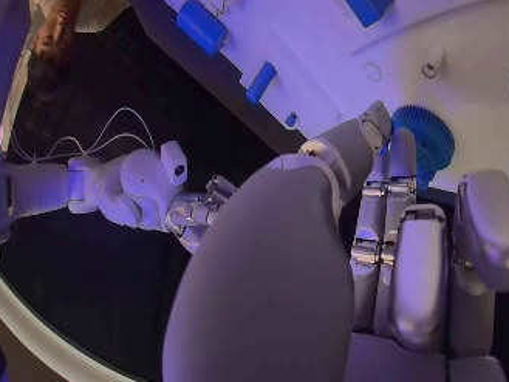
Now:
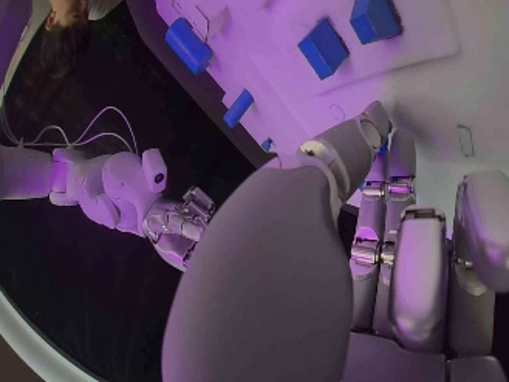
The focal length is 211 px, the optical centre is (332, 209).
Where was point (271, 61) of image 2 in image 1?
[296, 24]
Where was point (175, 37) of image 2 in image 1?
[187, 19]
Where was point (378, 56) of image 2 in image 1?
[425, 0]
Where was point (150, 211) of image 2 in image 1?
[173, 204]
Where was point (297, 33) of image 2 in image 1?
out of view
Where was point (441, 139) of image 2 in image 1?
[492, 91]
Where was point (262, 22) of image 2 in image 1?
out of view
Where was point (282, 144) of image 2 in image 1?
[307, 117]
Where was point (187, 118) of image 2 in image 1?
[202, 110]
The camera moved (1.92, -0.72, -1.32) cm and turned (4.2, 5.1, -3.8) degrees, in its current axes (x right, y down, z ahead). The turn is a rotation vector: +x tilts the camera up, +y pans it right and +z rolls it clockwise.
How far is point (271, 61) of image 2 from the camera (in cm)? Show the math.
Same point in image 1: (296, 24)
Lens distortion: too large to triangulate
Estimated depth ≈ 16.6 cm
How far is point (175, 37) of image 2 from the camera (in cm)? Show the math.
Same point in image 1: (187, 19)
Lens distortion: too large to triangulate
Estimated depth ≈ 17.6 cm
